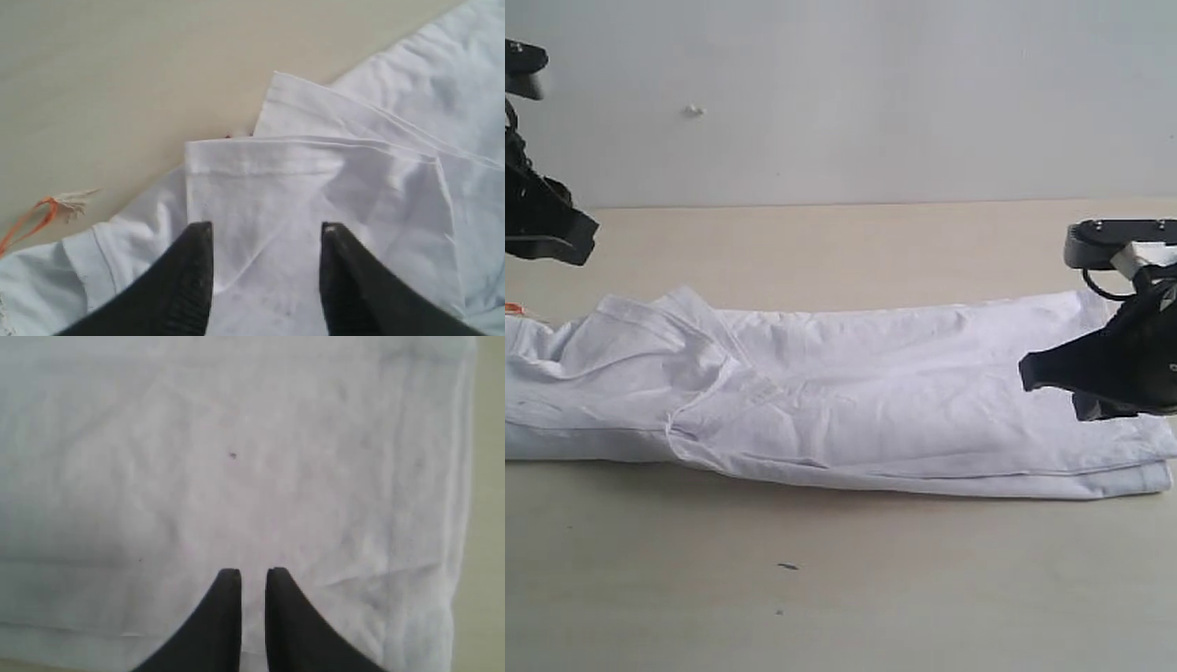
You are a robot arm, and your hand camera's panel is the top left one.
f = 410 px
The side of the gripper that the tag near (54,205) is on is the left.
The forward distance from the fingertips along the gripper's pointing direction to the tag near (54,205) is 6 inches.
